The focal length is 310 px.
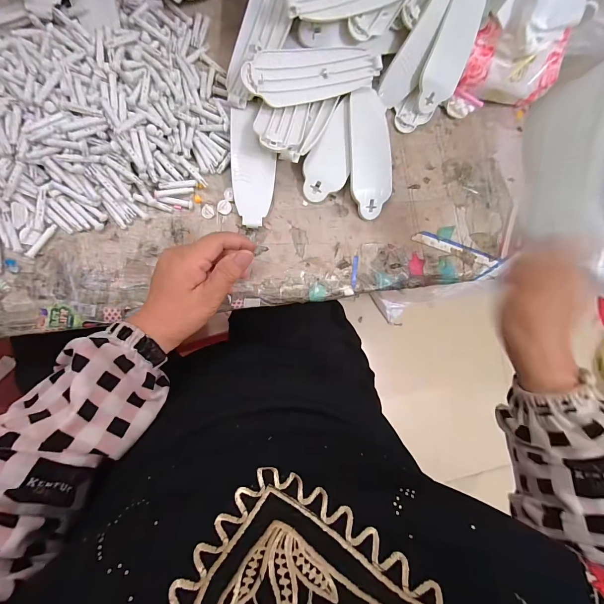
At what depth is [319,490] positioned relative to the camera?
17.6cm

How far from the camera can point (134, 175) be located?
1.012 feet

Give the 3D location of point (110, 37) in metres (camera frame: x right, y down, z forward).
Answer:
(-0.192, -0.265, 0.308)

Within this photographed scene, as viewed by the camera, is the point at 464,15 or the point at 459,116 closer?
the point at 464,15

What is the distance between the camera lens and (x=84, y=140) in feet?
0.964

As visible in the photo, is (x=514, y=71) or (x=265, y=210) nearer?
(x=265, y=210)

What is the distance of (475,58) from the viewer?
38.5cm

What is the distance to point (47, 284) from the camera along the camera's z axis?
301 mm

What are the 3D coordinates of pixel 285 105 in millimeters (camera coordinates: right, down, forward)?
(-18, -219, 342)

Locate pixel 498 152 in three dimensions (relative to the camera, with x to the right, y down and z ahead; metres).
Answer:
(0.278, -0.211, 0.434)

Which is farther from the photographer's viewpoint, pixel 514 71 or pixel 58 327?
pixel 514 71

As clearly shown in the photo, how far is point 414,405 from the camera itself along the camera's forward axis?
1.076 m

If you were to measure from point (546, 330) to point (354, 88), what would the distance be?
33.0cm

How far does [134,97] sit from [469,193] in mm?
412

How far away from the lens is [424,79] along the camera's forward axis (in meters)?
0.378

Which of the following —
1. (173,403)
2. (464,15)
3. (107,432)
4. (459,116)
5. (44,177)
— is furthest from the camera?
(459,116)

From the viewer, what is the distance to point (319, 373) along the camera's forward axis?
0.351 meters

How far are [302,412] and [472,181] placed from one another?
378 mm

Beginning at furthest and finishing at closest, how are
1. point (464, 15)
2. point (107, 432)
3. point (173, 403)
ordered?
point (464, 15)
point (173, 403)
point (107, 432)

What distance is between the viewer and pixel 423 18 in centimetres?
35.0

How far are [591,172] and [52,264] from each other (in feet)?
2.122

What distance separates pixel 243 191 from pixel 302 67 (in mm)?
150

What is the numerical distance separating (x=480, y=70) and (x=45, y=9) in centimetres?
48.1
